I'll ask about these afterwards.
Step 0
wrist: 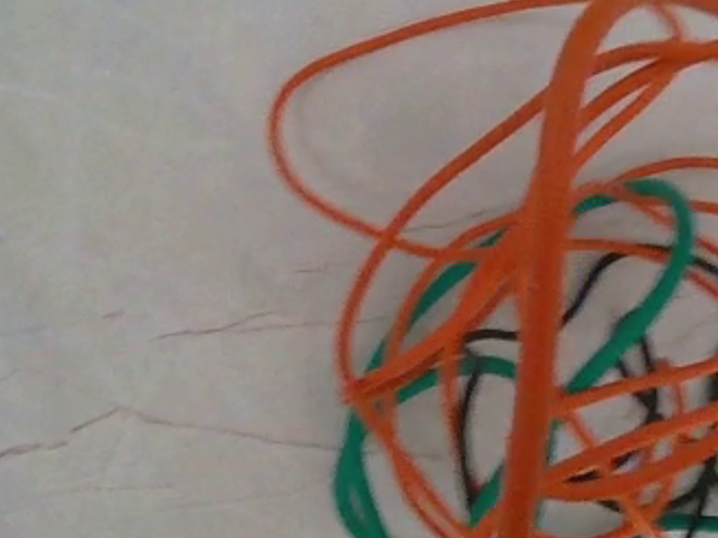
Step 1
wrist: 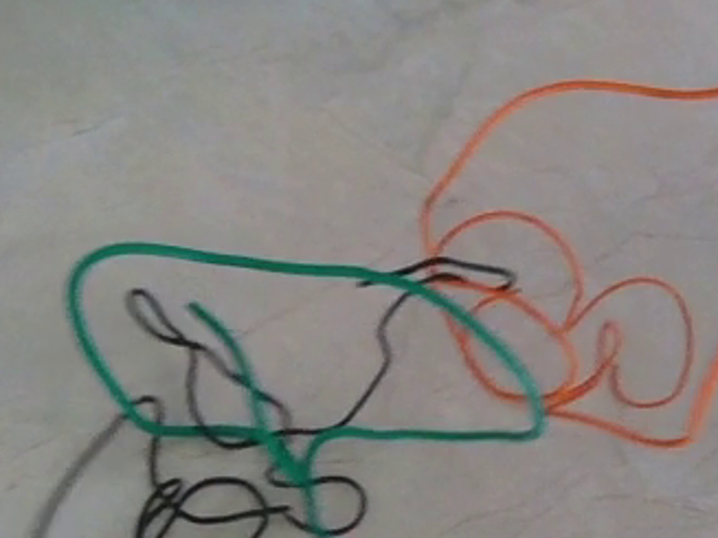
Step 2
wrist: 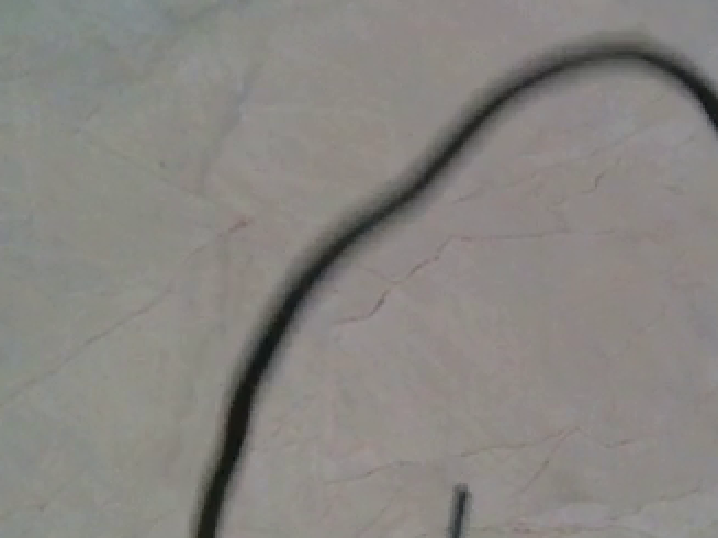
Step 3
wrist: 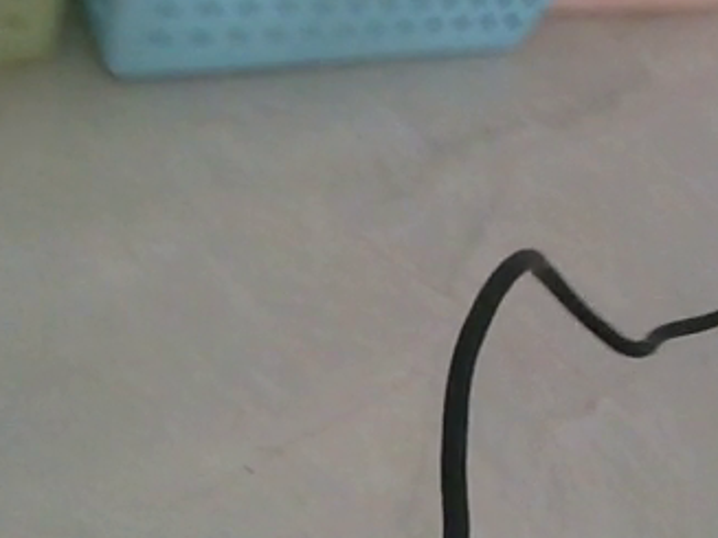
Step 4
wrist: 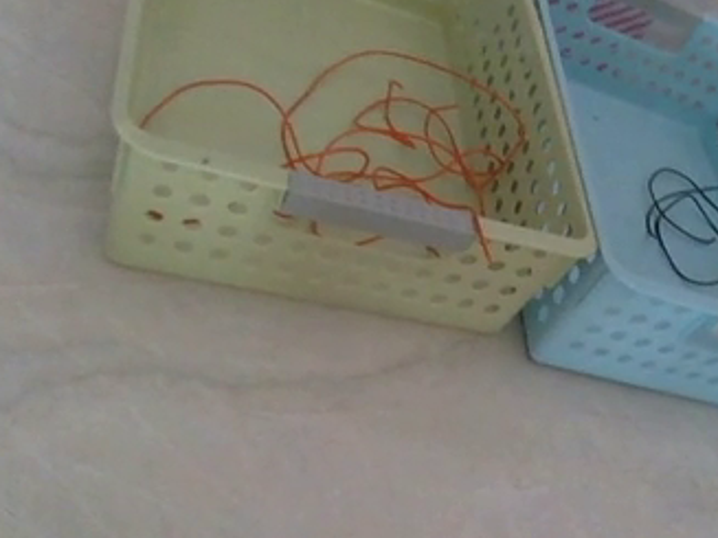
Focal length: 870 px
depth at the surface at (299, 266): 37.7 cm
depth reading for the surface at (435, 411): 39.0 cm
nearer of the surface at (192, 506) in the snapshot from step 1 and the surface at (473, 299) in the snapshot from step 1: the surface at (192, 506) in the snapshot from step 1
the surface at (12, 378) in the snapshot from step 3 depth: 26.2 cm
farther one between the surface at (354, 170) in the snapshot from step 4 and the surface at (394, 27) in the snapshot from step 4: the surface at (394, 27) in the snapshot from step 4
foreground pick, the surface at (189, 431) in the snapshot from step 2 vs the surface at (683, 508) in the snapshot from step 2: the surface at (189, 431) in the snapshot from step 2
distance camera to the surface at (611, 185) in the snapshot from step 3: 39.0 cm
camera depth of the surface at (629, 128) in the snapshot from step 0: 14.4 cm
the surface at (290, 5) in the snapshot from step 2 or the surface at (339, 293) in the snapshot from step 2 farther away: the surface at (290, 5) in the snapshot from step 2
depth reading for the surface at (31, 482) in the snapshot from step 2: 22.9 cm
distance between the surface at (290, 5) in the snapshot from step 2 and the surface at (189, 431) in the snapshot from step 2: 17.6 cm
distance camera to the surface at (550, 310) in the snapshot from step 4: 41.2 cm
